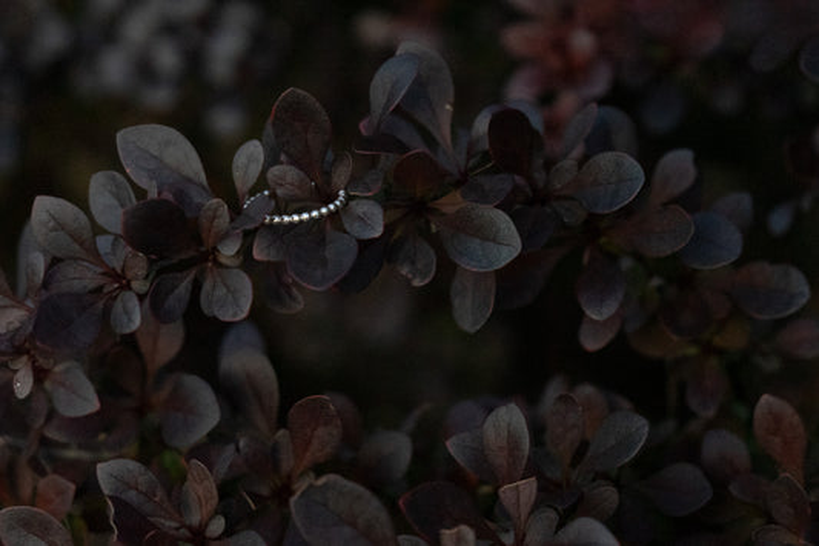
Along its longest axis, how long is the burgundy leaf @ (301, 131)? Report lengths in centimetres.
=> About 1.8cm
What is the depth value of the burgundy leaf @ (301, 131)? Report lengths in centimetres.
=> About 23.2cm
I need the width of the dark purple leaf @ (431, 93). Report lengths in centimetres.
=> About 1.0cm
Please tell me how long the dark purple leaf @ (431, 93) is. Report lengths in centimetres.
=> About 2.1cm
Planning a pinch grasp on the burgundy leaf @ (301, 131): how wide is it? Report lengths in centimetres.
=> About 1.0cm
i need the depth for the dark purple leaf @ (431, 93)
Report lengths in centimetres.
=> About 24.9cm
